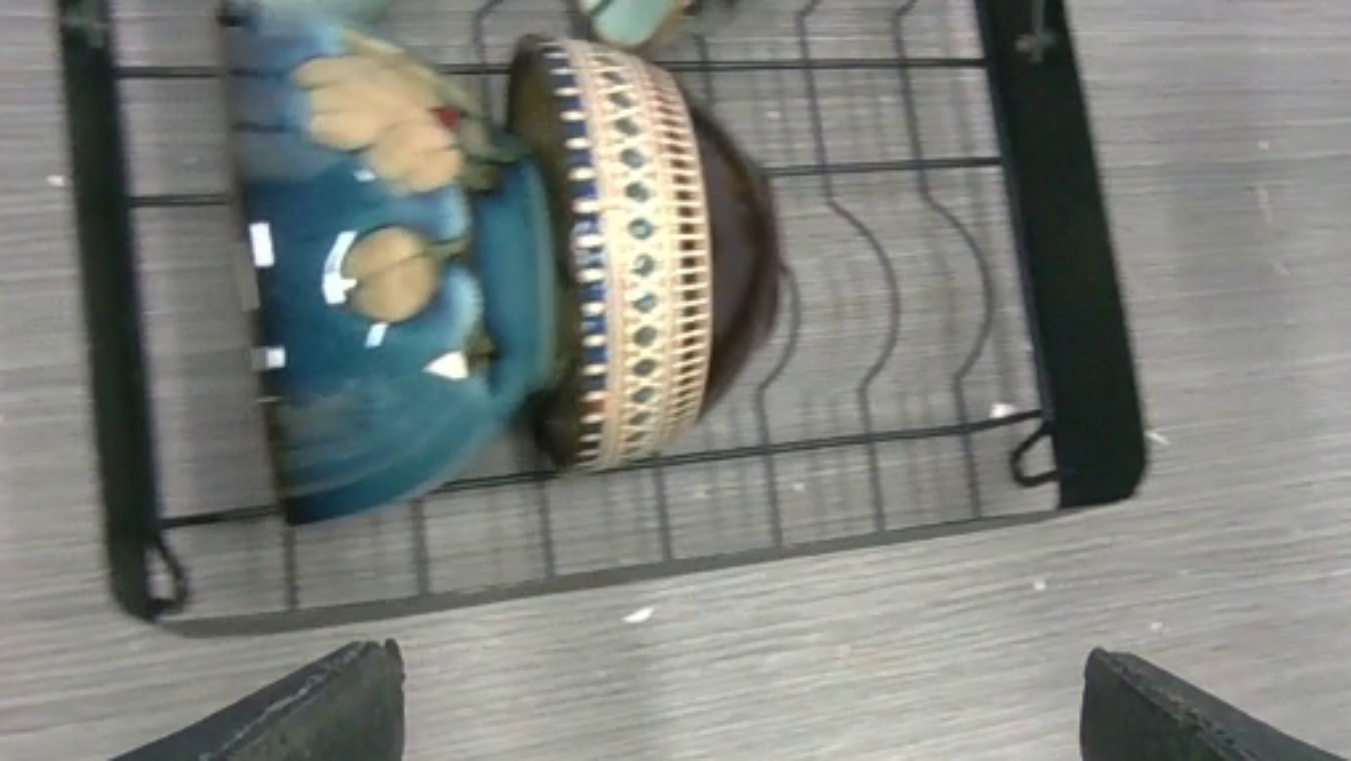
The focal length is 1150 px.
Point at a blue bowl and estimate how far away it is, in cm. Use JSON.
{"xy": [394, 192], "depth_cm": 23.1}
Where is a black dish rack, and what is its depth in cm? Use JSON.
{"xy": [926, 416], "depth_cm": 40.2}
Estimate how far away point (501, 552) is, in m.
0.35
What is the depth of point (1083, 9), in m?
0.44
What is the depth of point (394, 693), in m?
0.15
